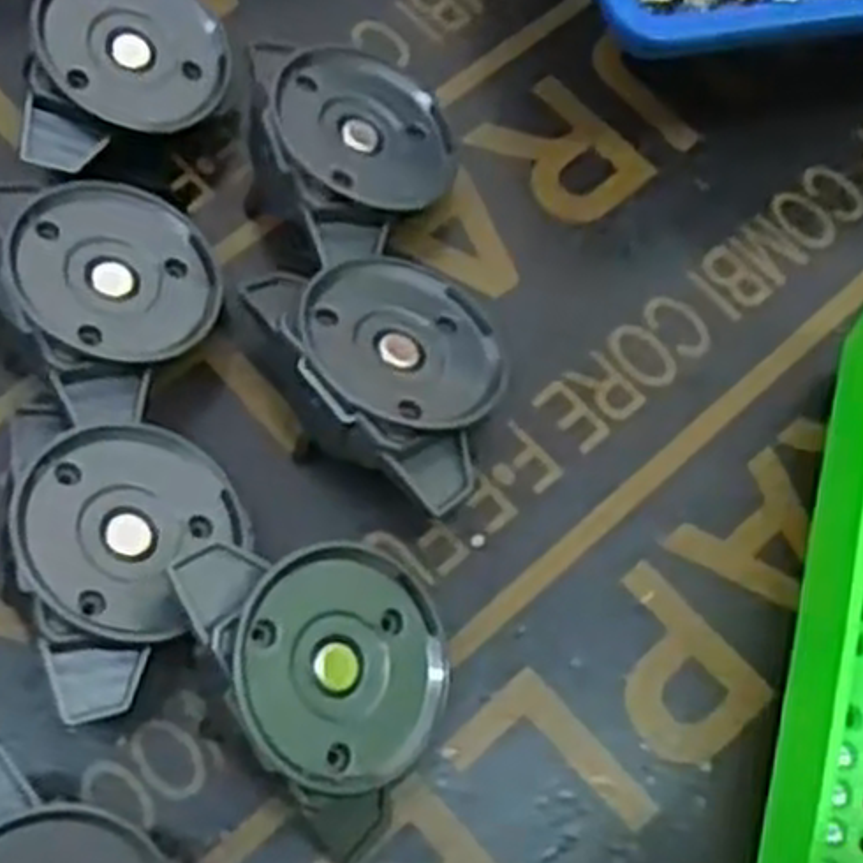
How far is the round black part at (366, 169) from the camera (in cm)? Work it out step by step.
Opposite edges: (330, 44), (330, 267)
True span ≈ 4.8 cm
Span in pixels = 267 - 44 = 223 px
Focal length ≈ 1310 px
Depth = focal length * true span / span in pixels = 1310 * 4.8 / 223 = 28.2 cm
